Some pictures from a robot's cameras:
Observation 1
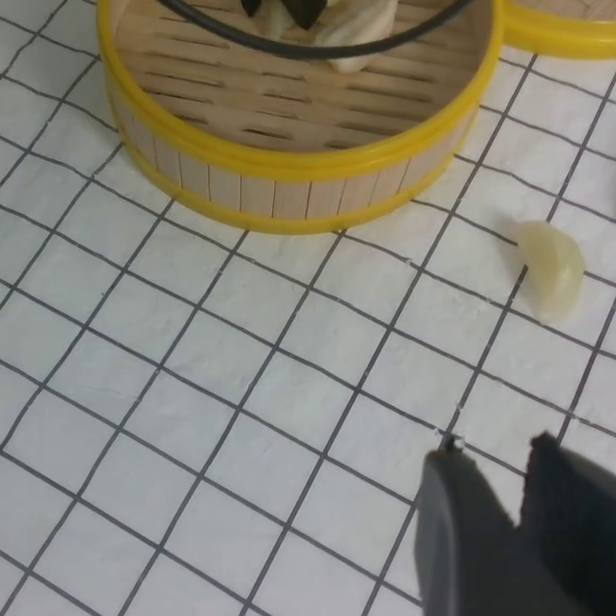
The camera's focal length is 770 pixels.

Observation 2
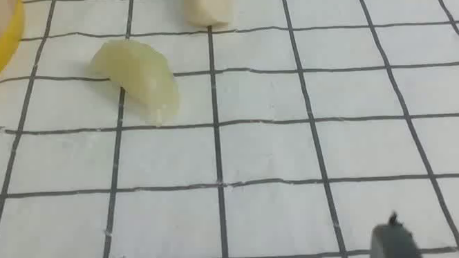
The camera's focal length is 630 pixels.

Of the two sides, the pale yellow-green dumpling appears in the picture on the left.
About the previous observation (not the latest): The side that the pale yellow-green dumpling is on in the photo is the right.
